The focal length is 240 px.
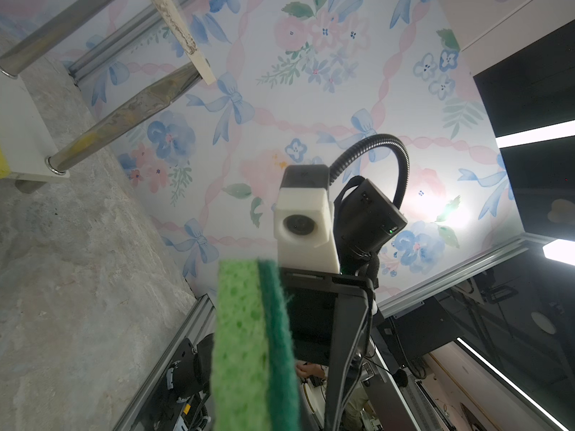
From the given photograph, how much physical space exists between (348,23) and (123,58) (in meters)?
0.65

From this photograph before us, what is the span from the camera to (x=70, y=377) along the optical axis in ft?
0.95

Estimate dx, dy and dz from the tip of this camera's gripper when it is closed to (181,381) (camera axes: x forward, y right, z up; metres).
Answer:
(0.331, -0.187, -0.237)

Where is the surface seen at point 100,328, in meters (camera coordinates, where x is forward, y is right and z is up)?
(0.362, -0.309, -0.175)

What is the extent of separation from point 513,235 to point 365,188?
78.4 centimetres

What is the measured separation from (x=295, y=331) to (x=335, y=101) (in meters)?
0.65

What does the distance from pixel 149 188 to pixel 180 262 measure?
0.786ft

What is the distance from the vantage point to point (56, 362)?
281mm

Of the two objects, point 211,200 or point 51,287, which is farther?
point 211,200

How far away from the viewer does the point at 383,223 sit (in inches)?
9.36

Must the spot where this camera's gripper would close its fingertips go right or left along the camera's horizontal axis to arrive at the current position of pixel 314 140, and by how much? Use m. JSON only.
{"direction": "right", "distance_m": 0.086}

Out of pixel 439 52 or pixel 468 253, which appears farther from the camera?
pixel 468 253

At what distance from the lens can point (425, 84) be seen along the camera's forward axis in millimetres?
704

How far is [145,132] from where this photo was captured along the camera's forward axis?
0.69 metres

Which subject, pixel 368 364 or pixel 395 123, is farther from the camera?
pixel 395 123

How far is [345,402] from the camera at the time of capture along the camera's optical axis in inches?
5.22

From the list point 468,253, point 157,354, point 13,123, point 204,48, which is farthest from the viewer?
point 468,253

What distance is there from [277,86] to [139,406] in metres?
0.75

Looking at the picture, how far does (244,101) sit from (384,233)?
60.5cm

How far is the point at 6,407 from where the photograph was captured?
22.0 cm

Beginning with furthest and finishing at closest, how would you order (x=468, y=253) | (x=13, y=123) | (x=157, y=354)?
(x=468, y=253) → (x=157, y=354) → (x=13, y=123)

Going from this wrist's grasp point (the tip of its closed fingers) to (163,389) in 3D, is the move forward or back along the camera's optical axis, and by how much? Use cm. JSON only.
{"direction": "back", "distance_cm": 2.4}

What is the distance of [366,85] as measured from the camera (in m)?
0.70

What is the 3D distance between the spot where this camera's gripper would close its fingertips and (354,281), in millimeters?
121

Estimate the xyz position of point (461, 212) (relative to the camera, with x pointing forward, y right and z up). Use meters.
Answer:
(0.757, 0.494, 0.007)

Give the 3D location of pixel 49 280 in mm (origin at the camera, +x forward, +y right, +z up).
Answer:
(319, -354, -90)

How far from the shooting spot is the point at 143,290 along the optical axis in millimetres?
494
